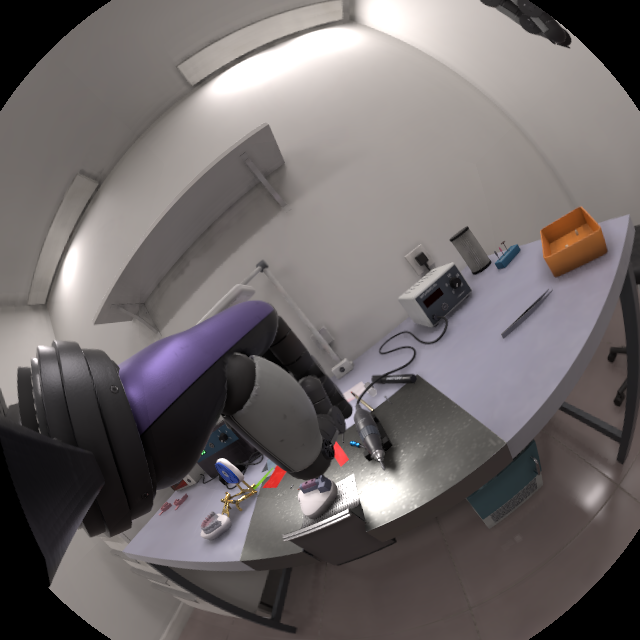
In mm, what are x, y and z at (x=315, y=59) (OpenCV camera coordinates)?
(-25, -1450, 681)

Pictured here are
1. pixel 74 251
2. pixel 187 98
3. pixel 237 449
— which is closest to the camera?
pixel 237 449

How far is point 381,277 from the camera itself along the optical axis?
757 mm

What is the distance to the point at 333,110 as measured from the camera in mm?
713

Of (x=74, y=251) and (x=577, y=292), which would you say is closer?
(x=577, y=292)

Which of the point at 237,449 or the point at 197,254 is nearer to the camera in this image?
the point at 237,449

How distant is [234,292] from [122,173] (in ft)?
4.450

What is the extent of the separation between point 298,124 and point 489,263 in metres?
0.913

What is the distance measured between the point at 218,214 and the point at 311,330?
0.576 meters

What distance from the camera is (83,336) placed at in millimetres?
919

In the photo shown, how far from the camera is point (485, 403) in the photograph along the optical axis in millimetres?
198

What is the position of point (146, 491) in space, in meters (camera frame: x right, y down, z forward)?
(-0.067, 0.066, 0.052)

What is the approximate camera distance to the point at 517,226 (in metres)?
0.684

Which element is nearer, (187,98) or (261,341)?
(261,341)

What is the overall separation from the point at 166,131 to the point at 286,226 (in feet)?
3.442

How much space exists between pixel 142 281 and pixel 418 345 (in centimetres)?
98.9

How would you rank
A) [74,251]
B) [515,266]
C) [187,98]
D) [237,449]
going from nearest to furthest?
[515,266]
[237,449]
[187,98]
[74,251]

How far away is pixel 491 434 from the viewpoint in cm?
15.7

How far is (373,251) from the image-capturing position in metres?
0.752

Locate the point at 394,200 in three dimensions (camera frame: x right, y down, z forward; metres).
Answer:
(0.271, -0.435, 0.731)

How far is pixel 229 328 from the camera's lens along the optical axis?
0.136 metres

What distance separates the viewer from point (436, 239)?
2.390 ft

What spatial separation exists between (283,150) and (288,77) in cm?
57.4
